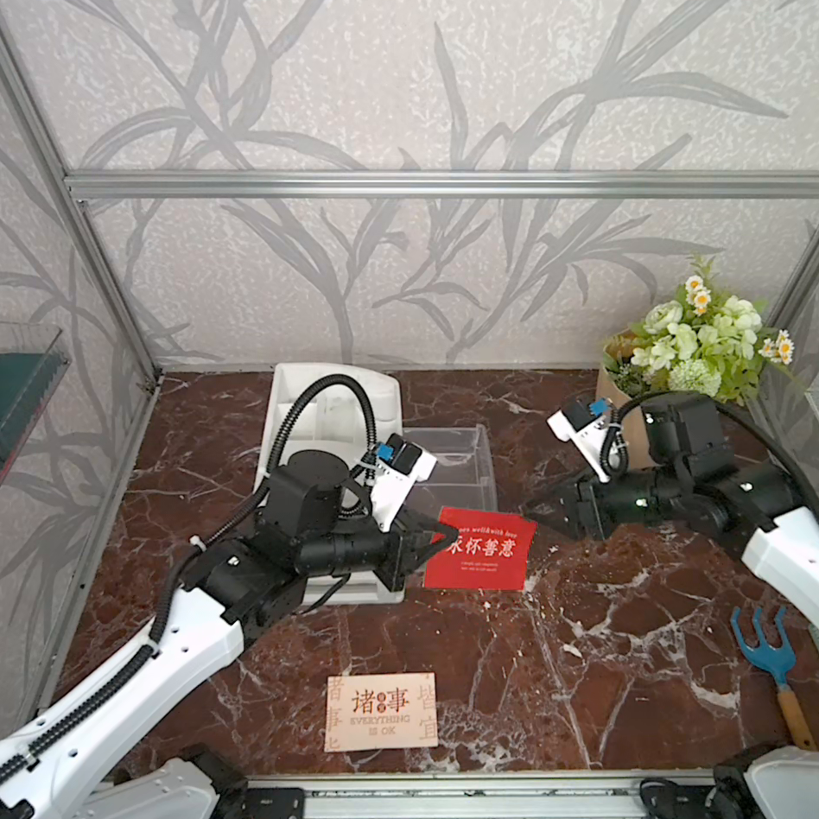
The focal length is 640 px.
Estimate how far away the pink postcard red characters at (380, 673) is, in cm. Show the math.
Edge pixels: (326, 675), (434, 671)
Real size ≈ 14.5 cm
Size in the image = √((434 - 326)² + (675 - 671)²) = 108 px
Depth = focal length · real size / size in the image = 640 · 14.5 / 108 = 85.9 cm
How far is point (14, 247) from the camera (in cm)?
88.5
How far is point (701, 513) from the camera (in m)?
0.559
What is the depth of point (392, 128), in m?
0.918
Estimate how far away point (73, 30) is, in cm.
81.4
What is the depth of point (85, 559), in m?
1.029
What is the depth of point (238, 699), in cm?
84.7
